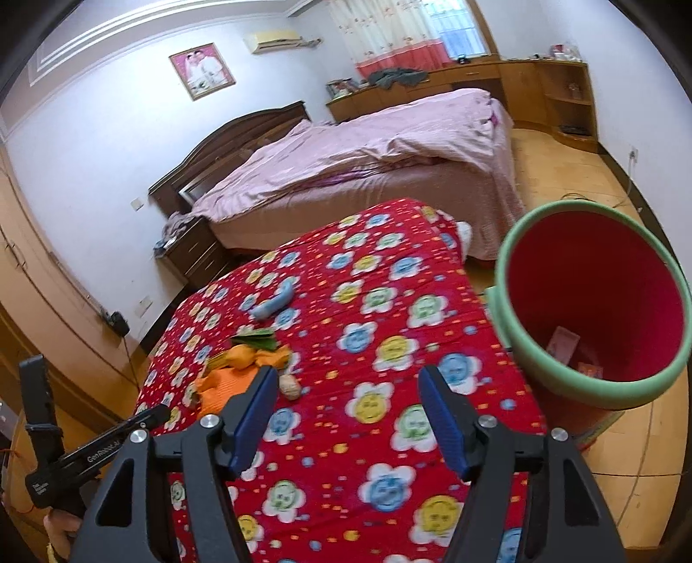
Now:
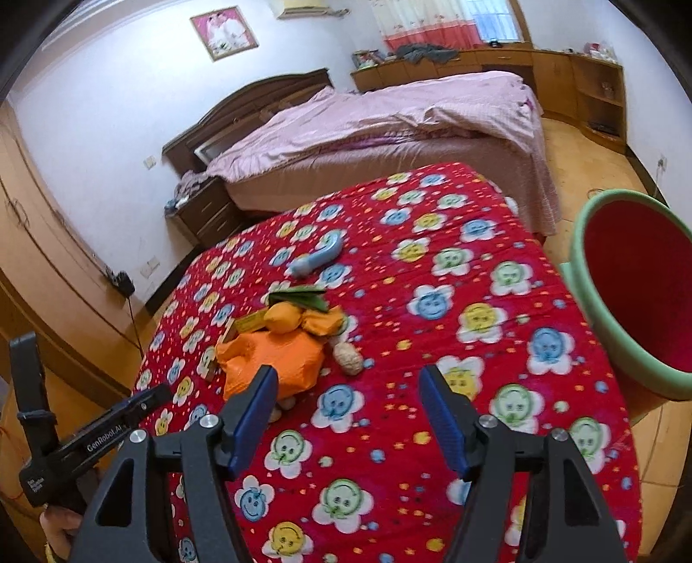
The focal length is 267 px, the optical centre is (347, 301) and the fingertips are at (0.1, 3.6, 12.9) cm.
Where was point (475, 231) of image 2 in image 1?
[403, 269]
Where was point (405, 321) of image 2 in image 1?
[334, 355]
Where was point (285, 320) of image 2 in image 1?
[240, 359]
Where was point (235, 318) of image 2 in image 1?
[210, 357]
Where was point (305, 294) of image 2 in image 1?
[257, 337]
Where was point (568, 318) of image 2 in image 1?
[477, 342]
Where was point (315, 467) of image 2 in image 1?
[265, 471]
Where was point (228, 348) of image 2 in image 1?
[204, 382]
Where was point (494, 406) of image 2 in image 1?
[398, 423]
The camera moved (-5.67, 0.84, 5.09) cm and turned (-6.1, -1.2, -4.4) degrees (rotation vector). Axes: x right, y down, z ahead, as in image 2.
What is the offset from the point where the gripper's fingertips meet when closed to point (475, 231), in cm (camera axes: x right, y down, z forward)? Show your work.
Match in image 1: (403, 269)
Lens distortion: too large to triangulate
Depth ≈ 24.3 cm
Right of the camera ≈ 13.2 cm
Down from the camera ≈ -7.1 cm
Offset = (right, down, depth) - fingertips = (13.2, -7.1, 24.3) - (0.1, 3.6, 12.9) = (13.1, -10.7, 11.4) cm
Between the fingers? no
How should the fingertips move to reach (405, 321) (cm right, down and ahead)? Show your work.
Match in image 1: (334, 355)
Lens distortion: small
Corrected for the turn = (334, 355) rotated by (6.1, 1.2, 4.4) degrees = (337, 325)
Shift in x = 337 - 405 = -68 px
Pixels from centre = 337 - 347 = -10 px
Depth = (focal length · move right - pixels from centre · move ahead) / shift = (267 · (-5.67) - (-10) · 5.09) / (-68) = (-1513.89 - (-50.9)) / (-68) = -1462.99 / (-68) = 21.5 cm
Right of the camera ≈ 4.8 cm
Down from the camera ≈ 1.7 cm
Offset = (right, down, depth) - fingertips = (4.8, 1.7, 21.5) - (0.1, 3.6, 12.9) = (4.7, -1.9, 8.6) cm
Between the fingers? no
